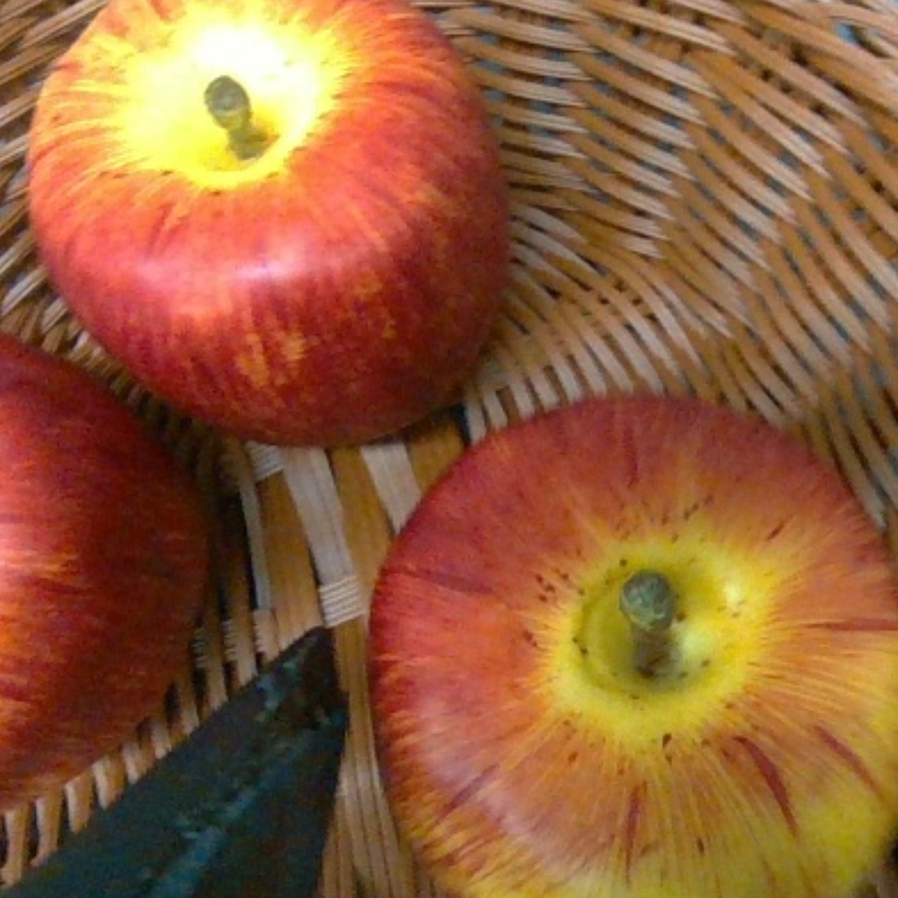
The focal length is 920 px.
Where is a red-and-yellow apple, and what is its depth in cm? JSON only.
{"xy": [28, 538], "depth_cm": 11.1}
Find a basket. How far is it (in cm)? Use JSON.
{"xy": [787, 220], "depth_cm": 16.2}
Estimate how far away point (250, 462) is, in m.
0.175
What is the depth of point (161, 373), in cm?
12.6
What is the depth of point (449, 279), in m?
0.131
